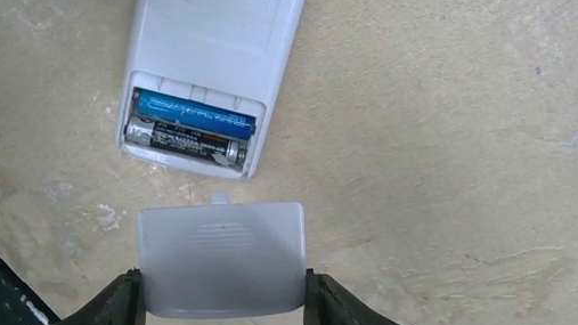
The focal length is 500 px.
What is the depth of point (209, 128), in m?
0.18
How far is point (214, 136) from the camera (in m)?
0.18
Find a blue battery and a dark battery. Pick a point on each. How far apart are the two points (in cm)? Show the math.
Blue battery: pixel (186, 113), depth ≈ 17.8 cm
Dark battery: pixel (169, 137), depth ≈ 18.3 cm
Offset in the image plane ≈ 1.1 cm
Depth offset = 18.3 − 17.8 = 0.5 cm
Total distance = √(offset in the image plane² + depth offset²) = √(1.1² + 0.5²) = 1.2 cm
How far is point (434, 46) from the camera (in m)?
0.18
